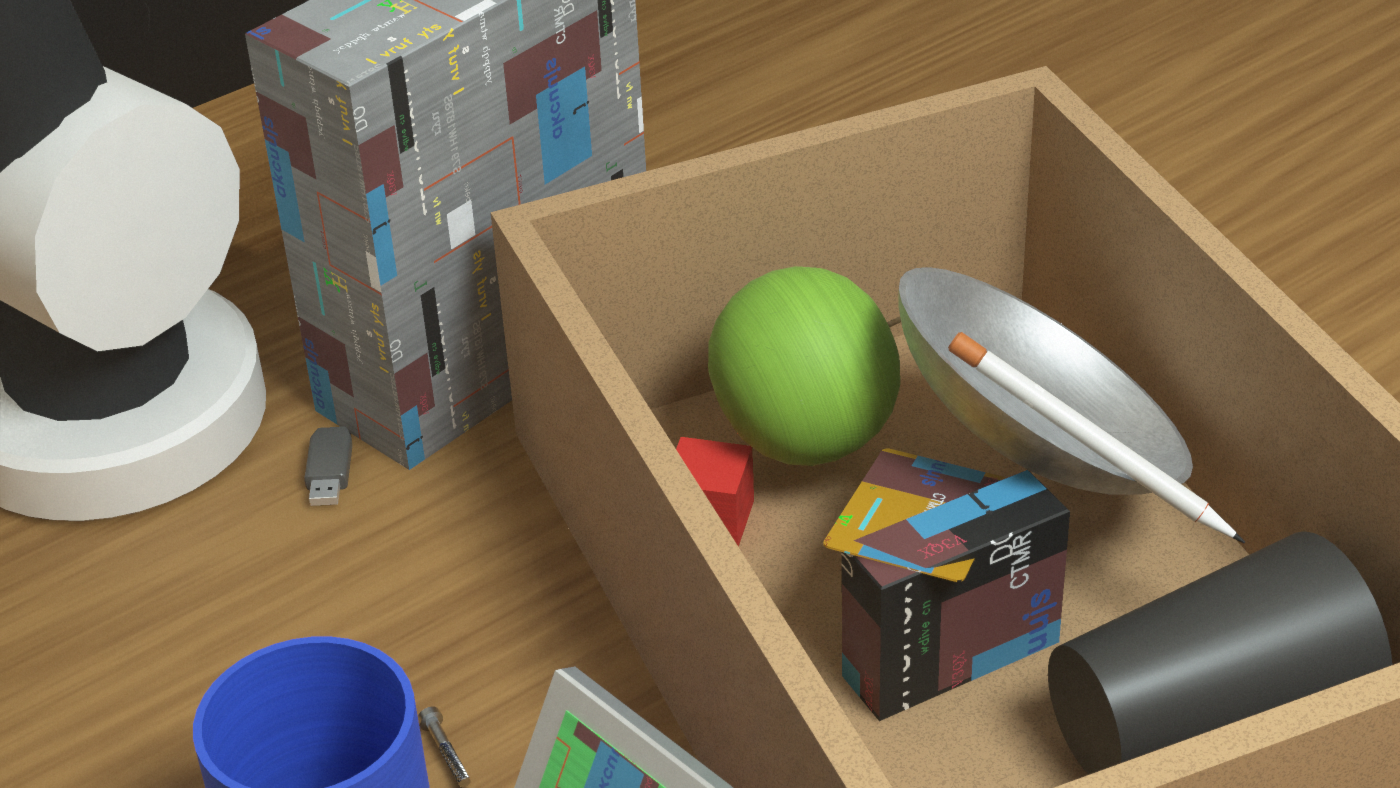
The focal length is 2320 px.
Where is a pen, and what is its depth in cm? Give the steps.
Pixel: (1088, 434)
Edge pixels: (953, 339), (1244, 542)
Apparent size = sqrt((1244 - 953)^2 + (542 - 339)^2) = 355 px
Real size: about 13.1 cm
Distance from the camera = focal length * real size / apparent size = 2320 * 13.1 / 355 = 85.6 cm
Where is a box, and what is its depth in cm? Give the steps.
Pixel: (946, 620)
Edge pixels: (842, 641), (1067, 542)
Apparent size = sqrt((1067 - 842)^2 + (641 - 542)^2) = 246 px
Real size: about 9.3 cm
Distance from the camera = focal length * real size / apparent size = 2320 * 9.3 / 246 = 87.7 cm
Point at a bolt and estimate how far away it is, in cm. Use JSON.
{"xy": [433, 725], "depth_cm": 88.9}
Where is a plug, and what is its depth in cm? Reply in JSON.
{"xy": [328, 464], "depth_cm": 100.8}
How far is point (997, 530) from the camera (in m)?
0.863
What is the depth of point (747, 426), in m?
0.941
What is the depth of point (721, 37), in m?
1.292
